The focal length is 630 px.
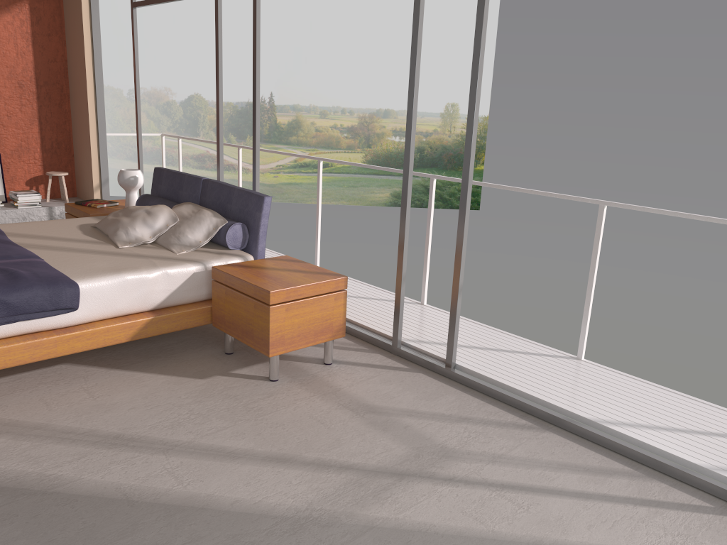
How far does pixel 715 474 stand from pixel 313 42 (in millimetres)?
22501

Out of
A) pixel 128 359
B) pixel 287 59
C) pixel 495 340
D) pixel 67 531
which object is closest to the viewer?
pixel 67 531

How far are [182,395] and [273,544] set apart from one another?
1.32 m

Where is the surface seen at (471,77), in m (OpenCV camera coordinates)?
(0.58, -1.05, 3.39)

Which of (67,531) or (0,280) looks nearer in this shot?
(67,531)

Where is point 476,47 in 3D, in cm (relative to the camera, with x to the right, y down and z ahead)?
(60, -120, 334)

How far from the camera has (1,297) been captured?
10.3 feet

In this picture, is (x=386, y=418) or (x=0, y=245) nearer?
(x=386, y=418)

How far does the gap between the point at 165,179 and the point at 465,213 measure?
2.82 metres

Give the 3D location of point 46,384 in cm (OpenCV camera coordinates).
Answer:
(-174, 61, 346)

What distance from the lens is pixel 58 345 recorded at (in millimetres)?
3357

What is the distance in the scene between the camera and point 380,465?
284 centimetres

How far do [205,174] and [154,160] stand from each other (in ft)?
6.39

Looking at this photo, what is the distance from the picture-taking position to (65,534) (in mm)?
2304

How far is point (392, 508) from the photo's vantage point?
2542 mm

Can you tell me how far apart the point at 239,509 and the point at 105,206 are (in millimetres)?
3927

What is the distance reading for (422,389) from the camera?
11.9 ft

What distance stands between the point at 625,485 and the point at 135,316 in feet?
8.94

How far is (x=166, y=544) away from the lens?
7.46 ft

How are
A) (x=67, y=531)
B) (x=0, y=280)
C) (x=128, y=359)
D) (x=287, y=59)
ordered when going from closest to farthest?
(x=67, y=531) → (x=0, y=280) → (x=128, y=359) → (x=287, y=59)

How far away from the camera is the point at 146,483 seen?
8.61 feet

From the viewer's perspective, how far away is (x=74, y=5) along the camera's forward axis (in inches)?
275

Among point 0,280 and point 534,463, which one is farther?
point 0,280
